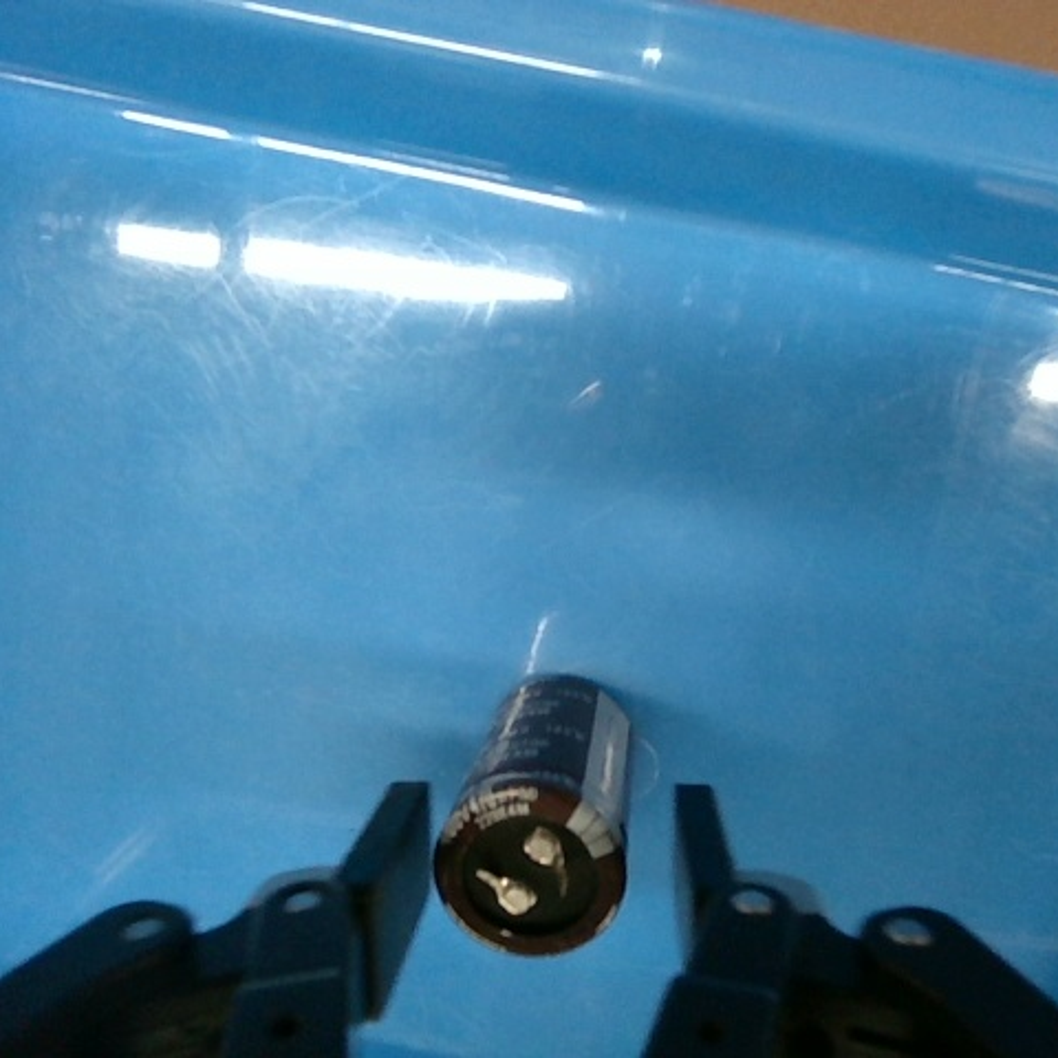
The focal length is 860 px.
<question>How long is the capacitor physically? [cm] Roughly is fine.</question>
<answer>5</answer>
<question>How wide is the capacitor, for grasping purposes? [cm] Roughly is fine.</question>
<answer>3</answer>
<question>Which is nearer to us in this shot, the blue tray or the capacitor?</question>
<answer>capacitor</answer>
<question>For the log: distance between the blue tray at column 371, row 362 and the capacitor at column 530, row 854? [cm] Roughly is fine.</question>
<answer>9</answer>
